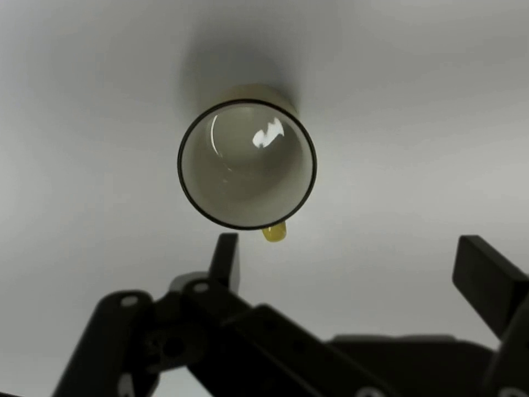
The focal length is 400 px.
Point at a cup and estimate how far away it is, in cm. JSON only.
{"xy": [246, 163], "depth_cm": 35.3}
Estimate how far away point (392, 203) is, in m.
0.383
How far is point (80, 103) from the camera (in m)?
0.334
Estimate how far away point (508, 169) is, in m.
0.368
